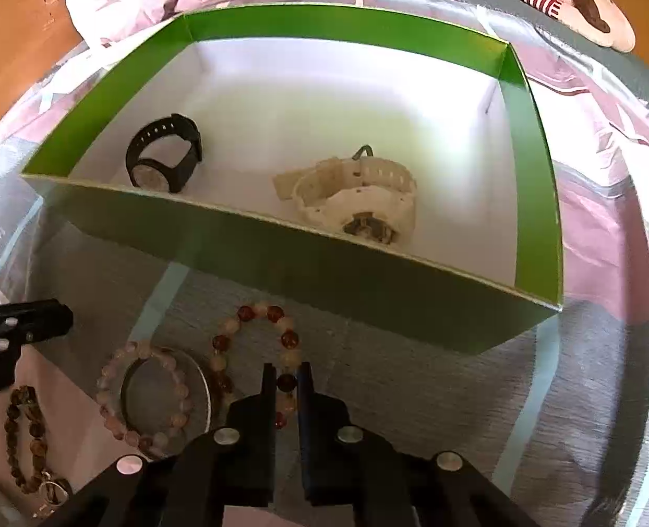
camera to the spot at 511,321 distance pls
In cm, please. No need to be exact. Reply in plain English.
The camera depth at the spot at 511,321 is 10 centimeters.
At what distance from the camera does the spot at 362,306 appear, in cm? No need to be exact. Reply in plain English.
The estimated depth of the spot at 362,306 from the camera is 13 centimeters.
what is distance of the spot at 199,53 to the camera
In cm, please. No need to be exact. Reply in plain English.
The spot at 199,53 is at a depth of 24 centimeters.
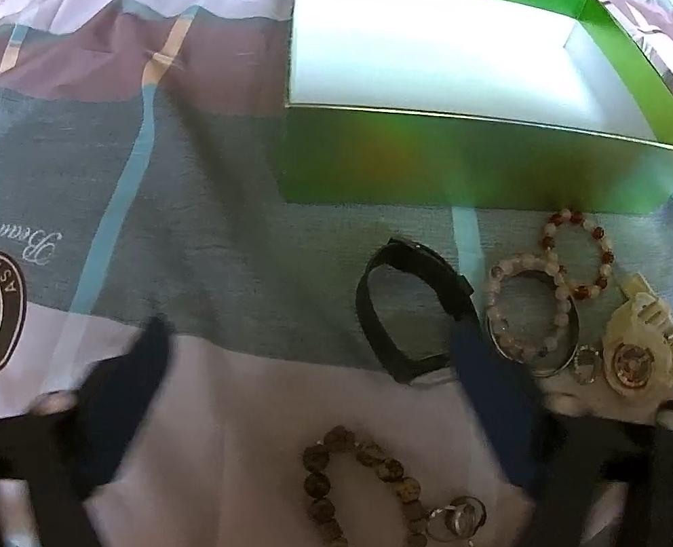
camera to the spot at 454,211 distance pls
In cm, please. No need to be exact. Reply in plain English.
The camera depth at the spot at 454,211 is 23 centimeters.
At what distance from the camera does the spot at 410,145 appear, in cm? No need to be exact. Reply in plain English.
The estimated depth of the spot at 410,145 from the camera is 18 centimeters.
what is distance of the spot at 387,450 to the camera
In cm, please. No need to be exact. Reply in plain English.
The spot at 387,450 is at a depth of 17 centimeters.
